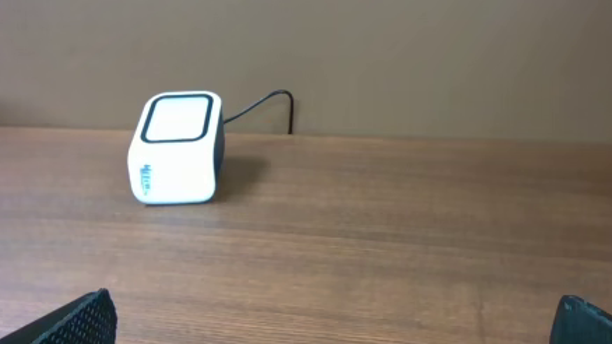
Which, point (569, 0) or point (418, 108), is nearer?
point (569, 0)

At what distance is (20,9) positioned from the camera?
2.070 feet

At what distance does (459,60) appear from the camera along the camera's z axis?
556mm

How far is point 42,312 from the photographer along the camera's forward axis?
1.200 feet

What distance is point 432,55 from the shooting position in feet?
1.83

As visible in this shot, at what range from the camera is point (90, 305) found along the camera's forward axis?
0.09 meters

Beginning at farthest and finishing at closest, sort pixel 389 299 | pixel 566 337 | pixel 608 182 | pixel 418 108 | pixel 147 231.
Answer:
1. pixel 418 108
2. pixel 608 182
3. pixel 147 231
4. pixel 389 299
5. pixel 566 337

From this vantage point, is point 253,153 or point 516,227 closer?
point 516,227

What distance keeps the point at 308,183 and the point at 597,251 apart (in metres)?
0.29

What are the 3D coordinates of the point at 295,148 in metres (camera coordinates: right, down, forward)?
(-0.013, -0.031, 0.604)

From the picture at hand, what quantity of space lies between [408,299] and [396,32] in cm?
34.0

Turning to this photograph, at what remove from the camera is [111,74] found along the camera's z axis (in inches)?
25.79

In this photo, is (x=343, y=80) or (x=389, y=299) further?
(x=343, y=80)

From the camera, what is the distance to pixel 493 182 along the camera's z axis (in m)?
0.50

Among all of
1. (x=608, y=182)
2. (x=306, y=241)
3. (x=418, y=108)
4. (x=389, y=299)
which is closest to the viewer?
(x=389, y=299)

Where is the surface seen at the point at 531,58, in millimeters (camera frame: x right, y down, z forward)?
(280, -141, 538)

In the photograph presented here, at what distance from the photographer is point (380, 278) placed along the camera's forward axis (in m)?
0.38

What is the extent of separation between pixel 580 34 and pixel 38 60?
2.392ft

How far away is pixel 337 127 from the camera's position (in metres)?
0.63

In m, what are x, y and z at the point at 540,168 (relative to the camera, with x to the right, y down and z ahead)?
(0.281, -0.004, 0.526)

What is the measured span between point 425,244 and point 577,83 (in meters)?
0.32

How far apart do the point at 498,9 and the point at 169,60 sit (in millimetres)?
433

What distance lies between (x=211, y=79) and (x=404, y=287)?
0.40 meters
